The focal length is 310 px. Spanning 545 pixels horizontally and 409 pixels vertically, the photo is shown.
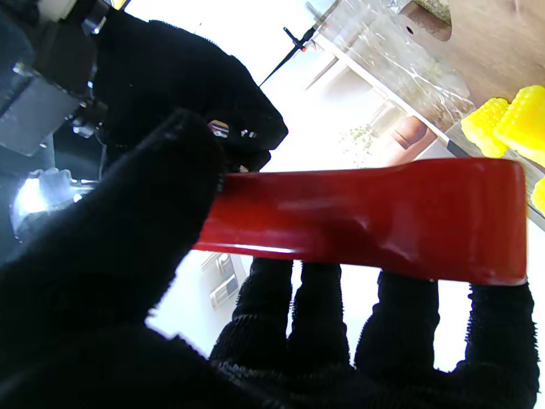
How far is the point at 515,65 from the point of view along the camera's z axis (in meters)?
0.19

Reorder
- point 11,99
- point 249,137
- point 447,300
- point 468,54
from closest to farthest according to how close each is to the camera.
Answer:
point 11,99
point 249,137
point 468,54
point 447,300

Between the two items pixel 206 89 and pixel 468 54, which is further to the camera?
pixel 468 54

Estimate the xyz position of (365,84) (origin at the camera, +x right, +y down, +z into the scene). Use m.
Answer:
(0.255, -0.328, 0.833)

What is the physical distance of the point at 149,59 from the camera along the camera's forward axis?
177 millimetres

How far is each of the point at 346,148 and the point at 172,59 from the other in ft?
2.21

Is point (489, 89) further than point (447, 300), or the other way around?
point (447, 300)

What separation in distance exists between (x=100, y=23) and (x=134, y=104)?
4.0 cm

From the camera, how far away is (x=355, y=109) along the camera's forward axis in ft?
2.73

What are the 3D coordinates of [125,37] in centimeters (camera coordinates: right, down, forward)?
(-7.8, -8.9, 17.3)

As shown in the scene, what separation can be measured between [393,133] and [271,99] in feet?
1.72

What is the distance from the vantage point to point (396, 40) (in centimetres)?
39.0

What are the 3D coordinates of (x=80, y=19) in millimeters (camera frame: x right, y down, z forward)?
(-85, -83, 147)

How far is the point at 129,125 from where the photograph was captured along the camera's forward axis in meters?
0.18

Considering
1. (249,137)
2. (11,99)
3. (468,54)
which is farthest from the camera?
(468,54)

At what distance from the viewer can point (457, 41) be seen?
22.7 cm

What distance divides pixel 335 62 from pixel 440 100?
617 mm

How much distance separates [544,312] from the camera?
0.45 m

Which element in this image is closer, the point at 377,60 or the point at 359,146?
the point at 377,60

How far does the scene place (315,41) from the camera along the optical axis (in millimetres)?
1040

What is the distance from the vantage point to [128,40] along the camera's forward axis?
17.4 cm

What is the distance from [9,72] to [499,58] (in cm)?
26.4

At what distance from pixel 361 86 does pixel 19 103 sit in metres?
0.86
